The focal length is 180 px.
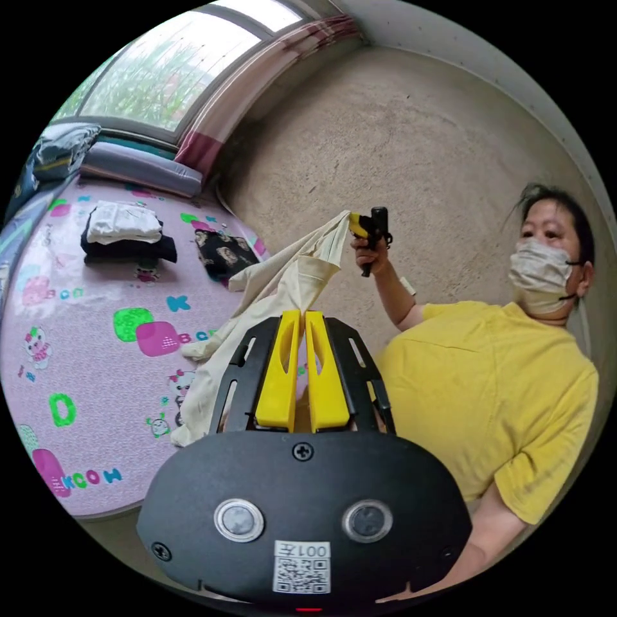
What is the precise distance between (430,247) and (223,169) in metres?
2.216

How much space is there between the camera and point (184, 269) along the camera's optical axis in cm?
75.9

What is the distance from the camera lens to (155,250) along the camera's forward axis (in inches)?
22.49

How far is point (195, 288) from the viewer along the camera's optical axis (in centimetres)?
75.2

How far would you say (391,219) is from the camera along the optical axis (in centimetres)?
89.6

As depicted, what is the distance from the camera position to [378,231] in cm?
43.1

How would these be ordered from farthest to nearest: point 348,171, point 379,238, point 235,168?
point 235,168
point 348,171
point 379,238

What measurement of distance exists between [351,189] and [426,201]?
1.545 feet

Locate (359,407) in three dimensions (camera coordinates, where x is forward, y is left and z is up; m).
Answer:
(0.066, -0.019, -0.038)

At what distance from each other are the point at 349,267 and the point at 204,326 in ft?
2.748

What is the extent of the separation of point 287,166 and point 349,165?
1.773 ft

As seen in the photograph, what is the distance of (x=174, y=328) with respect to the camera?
22.36 inches

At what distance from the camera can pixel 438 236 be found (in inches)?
30.82

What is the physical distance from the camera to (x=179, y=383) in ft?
1.515

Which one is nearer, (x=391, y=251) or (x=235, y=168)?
(x=391, y=251)

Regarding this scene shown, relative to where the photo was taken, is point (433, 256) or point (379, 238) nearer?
point (379, 238)

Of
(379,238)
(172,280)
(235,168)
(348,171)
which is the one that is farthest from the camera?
(235,168)

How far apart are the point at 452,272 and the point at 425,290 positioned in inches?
7.13

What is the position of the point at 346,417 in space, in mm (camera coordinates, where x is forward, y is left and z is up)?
(63, -13, -41)

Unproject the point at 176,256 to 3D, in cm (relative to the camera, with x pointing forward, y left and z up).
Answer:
(66.0, 62.2, 26.2)

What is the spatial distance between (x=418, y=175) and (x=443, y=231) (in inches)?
15.29

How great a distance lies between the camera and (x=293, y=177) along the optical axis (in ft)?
3.805

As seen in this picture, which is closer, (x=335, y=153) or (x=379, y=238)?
(x=379, y=238)
